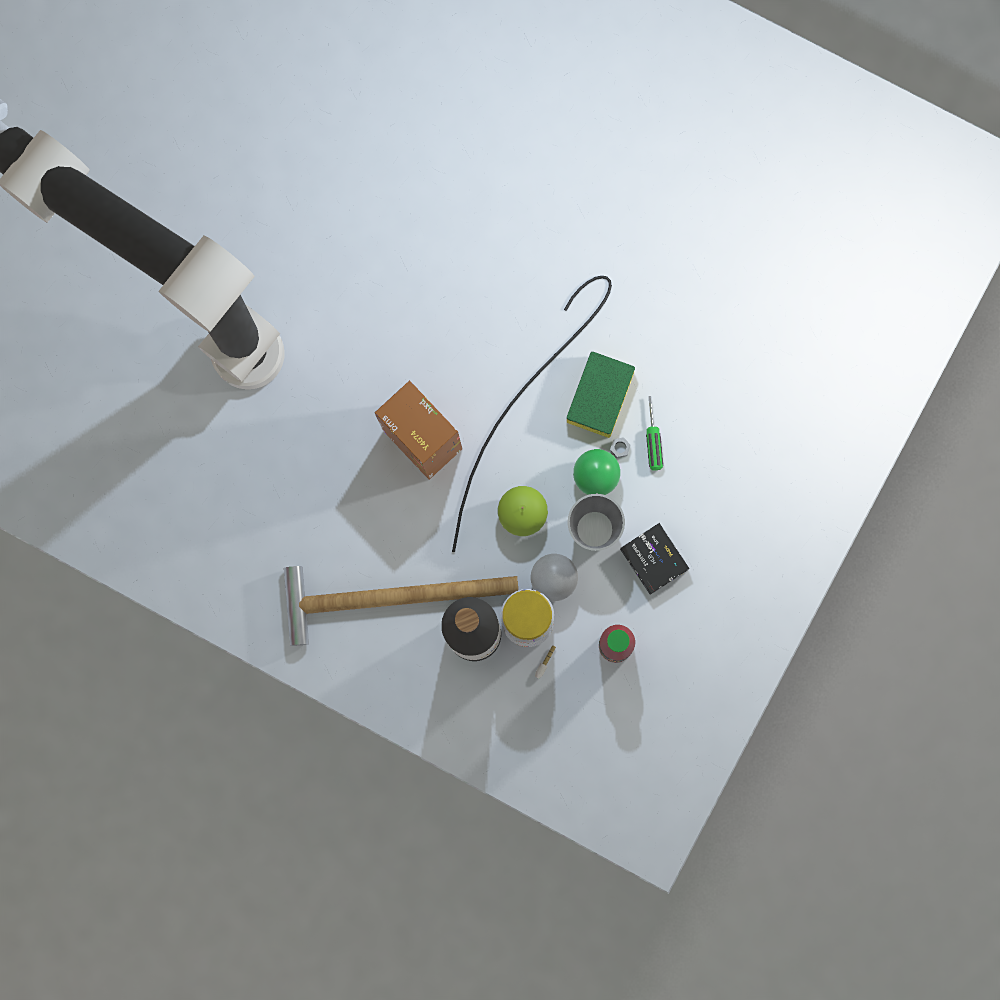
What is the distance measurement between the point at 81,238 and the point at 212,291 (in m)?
0.664

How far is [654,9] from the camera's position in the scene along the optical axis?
3.194 metres

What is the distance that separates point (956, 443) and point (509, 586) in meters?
1.215

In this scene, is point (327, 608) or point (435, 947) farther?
point (435, 947)

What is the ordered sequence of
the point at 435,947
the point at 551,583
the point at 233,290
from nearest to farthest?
the point at 233,290
the point at 551,583
the point at 435,947

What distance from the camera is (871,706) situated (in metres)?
3.894

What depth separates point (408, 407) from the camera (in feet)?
9.721

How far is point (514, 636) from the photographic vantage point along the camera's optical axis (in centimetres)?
296.4

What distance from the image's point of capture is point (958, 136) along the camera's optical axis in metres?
3.162

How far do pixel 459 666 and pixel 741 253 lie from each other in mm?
716

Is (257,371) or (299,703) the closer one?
(257,371)

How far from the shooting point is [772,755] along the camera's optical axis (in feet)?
12.751

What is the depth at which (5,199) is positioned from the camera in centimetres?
318.0

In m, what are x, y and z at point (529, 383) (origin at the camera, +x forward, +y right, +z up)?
(3.126, 0.042, 0.166)

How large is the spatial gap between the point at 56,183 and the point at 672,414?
935mm

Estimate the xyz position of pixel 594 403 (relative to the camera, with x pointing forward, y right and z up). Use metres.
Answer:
(3.086, 0.133, 0.136)

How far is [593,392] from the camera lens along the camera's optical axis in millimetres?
3088
